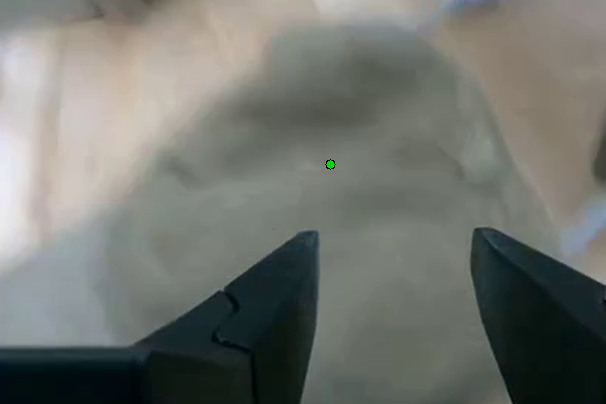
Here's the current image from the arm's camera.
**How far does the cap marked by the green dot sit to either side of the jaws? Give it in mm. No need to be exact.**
18 mm to the left

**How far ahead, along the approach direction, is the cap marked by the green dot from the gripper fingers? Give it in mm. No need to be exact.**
approximately 100 mm

